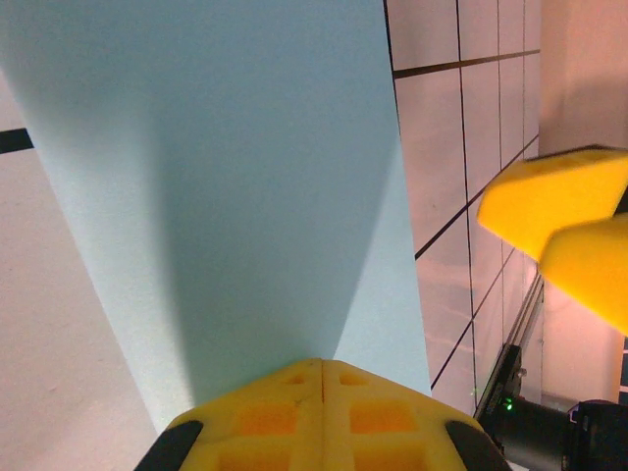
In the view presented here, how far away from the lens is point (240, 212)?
0.119 m

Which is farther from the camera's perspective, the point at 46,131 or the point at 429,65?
the point at 429,65

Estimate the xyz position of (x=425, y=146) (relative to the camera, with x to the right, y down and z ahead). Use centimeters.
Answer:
(6.6, -5.3, 22.4)

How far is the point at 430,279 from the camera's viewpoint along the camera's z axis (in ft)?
0.808

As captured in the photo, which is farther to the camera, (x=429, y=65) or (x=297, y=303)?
(x=429, y=65)

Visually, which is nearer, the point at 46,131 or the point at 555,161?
the point at 46,131

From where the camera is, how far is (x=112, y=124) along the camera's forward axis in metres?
0.088

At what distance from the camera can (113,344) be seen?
93 mm

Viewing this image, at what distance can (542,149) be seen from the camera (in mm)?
566

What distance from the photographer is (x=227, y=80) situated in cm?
11.2

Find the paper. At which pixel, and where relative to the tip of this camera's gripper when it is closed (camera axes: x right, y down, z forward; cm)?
(216, 167), offset (-2.9, -5.4, 1.8)

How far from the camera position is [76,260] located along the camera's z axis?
8.5 cm

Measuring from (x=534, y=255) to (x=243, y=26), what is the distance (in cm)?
13.6

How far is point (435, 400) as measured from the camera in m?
0.071

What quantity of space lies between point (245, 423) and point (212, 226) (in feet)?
0.188

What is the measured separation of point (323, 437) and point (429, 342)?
8.36 inches

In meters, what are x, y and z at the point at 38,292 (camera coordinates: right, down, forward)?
(-0.057, 0.011, 0.080)

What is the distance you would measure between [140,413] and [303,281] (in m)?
0.068
